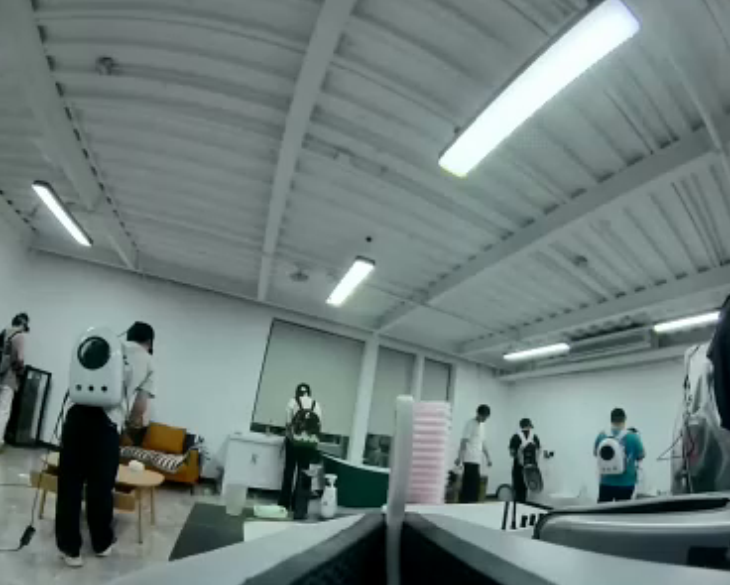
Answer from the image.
Q: How much more remote from the camera is the surface at <463, 397> than the surface at <419, 191> (meters)?
A: 2.77
Q: How far back from the lens is the surface at <157, 137> (meters)?
A: 2.11
Q: Check which of the surface at <369, 254> and the surface at <340, 181> is farther from the camera.
A: surface at <369, 254>
Q: Is the surface at <604, 217> nearer the camera than the surface at <415, 227>, or is it the reverse?
A: surface at <604, 217>
Q: need distance the surface at <157, 137> to the surface at <340, 181>
[meters]
A: 1.49
